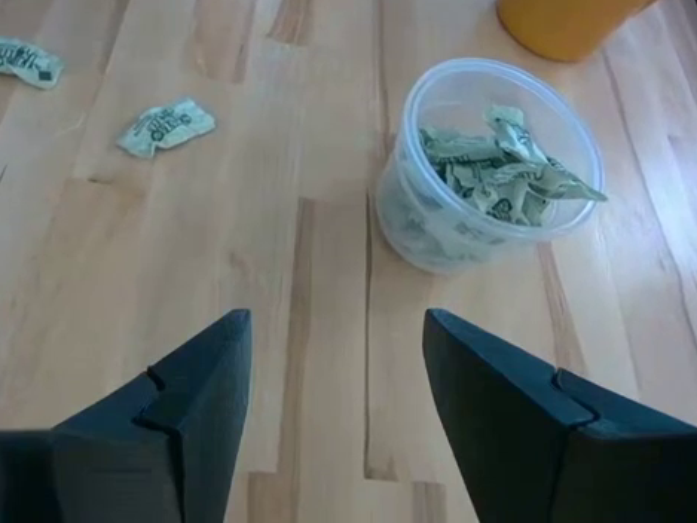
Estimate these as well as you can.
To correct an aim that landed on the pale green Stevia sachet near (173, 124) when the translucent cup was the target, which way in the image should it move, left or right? right
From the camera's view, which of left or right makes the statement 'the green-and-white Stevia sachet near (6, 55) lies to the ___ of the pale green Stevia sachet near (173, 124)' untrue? right
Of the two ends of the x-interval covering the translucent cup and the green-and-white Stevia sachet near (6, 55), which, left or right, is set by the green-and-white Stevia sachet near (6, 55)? left
